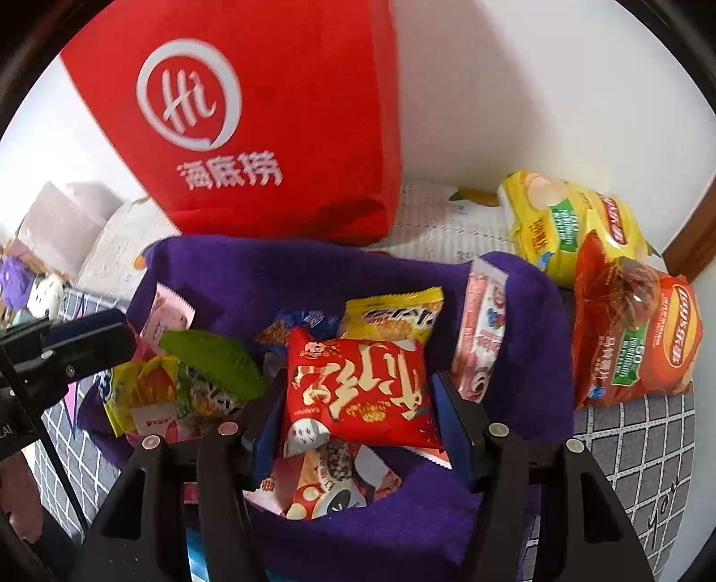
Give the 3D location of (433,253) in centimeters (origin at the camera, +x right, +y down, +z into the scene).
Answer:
(5.8, -4.3, 22.2)

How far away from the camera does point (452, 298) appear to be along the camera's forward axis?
17.3cm

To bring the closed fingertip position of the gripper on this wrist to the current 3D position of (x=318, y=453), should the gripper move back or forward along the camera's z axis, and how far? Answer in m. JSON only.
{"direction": "back", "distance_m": 0.025}

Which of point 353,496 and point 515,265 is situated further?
point 515,265

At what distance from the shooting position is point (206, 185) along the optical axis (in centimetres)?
17.3

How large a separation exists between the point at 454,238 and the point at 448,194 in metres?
0.060

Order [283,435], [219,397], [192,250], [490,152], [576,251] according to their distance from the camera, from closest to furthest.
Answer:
[283,435], [219,397], [576,251], [192,250], [490,152]

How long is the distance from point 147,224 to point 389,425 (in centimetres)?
40.3

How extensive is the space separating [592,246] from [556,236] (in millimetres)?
30

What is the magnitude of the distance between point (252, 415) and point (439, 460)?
119mm

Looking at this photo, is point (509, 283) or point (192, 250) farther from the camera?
point (192, 250)

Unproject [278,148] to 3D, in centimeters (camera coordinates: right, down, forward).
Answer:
(-5.0, -9.1, 13.7)

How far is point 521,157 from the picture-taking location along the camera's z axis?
21.8 cm

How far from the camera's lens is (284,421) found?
0.086 meters

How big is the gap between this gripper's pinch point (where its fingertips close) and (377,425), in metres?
0.044

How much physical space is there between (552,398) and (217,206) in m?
0.275

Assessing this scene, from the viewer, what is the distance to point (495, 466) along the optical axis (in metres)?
0.061

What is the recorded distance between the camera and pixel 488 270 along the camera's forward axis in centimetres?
14.3

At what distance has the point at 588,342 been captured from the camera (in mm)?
131

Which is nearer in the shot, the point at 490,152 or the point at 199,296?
the point at 199,296

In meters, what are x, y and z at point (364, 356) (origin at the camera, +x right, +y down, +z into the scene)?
(0.000, 0.019, 0.101)

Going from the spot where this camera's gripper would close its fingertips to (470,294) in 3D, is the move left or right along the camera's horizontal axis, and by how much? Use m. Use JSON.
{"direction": "right", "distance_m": 0.057}

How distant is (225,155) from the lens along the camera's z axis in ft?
0.472

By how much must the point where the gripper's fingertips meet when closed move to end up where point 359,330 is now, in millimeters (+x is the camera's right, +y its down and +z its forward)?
(-3, -22, 25)

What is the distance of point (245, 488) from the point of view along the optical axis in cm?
6.1

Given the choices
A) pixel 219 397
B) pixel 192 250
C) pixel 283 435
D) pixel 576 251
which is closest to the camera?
pixel 283 435

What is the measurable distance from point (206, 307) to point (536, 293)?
0.244 metres
